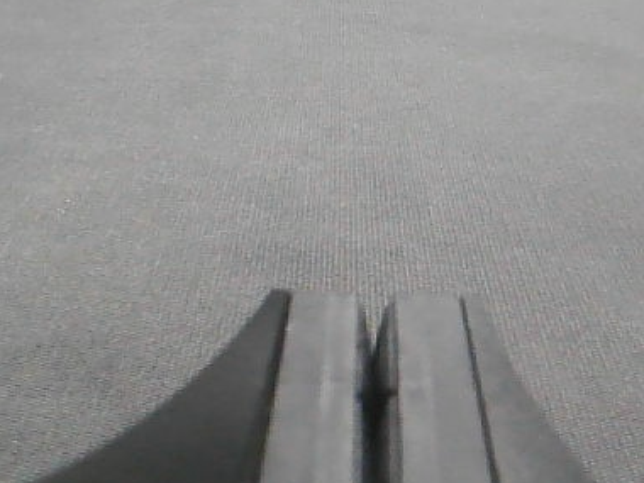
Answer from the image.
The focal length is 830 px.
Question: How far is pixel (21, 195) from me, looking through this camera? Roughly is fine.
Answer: About 40 centimetres.

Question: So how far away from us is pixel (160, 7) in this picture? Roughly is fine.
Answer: About 64 centimetres.

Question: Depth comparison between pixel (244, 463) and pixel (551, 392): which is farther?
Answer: Pixel (551, 392).

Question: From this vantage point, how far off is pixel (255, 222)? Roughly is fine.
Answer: About 38 centimetres.

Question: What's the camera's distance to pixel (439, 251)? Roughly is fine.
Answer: About 36 centimetres.

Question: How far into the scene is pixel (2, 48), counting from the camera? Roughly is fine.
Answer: About 56 centimetres.

